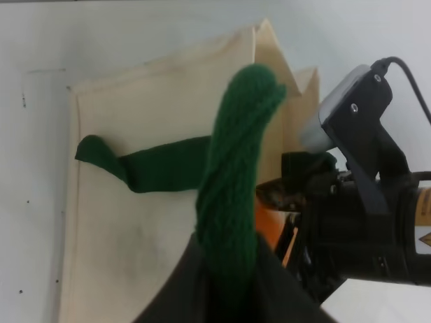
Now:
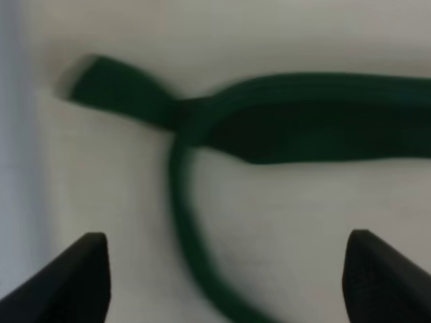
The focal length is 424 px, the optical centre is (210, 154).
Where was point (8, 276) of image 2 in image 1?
[12, 276]
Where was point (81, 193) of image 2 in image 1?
[71, 220]
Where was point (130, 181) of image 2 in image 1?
[104, 214]
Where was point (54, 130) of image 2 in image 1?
[60, 179]
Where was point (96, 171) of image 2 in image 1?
[83, 206]
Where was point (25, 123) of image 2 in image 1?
[42, 174]
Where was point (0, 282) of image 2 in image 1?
[6, 280]
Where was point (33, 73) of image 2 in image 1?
[52, 145]
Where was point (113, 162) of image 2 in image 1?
[95, 201]
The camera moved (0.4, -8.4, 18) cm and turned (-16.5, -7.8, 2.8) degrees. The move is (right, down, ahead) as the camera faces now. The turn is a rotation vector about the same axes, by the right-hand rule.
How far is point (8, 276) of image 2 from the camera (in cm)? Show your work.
In image 1: (12, 276)
Lens distortion: small
Without the rotation = (12, 276) rotated by (16.5, 7.8, -2.8) degrees = (88, 155)
Disparity in y = 155 - 276 = -121 px
Pixels from centre = 155 - 154 = 1 px
Depth = (focal length * move down - pixels from centre * move ahead) / disparity = (424 * (-8.4) - 1 * 18) / (-121) = (-3561.6 - 18) / (-121) = -3579.6 / (-121) = 29.6 cm
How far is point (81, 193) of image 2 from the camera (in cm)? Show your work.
In image 1: (71, 220)
Lens distortion: small
Without the rotation = (71, 220) rotated by (16.5, 7.8, -2.8) degrees = (134, 102)
Disparity in y = 102 - 193 = -91 px
Pixels from centre = 102 - 154 = -52 px
Depth = (focal length * move down - pixels from centre * move ahead) / disparity = (424 * (-8.4) - (-52) * 18) / (-91) = (-3561.6 - (-936)) / (-91) = -2625.6 / (-91) = 28.9 cm
